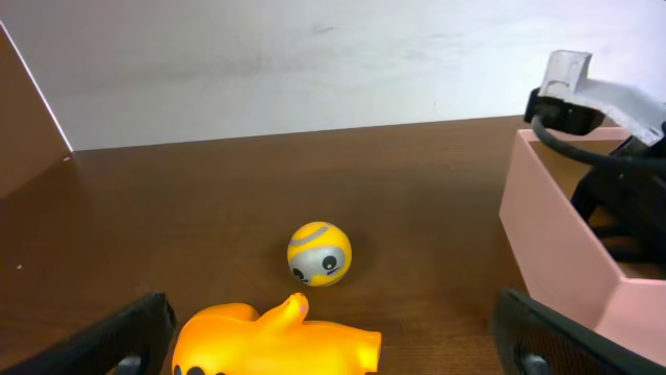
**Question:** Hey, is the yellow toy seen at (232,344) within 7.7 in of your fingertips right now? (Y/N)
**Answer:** Y

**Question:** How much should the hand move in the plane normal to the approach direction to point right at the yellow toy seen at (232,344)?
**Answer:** left 2.5 in / down 4.3 in

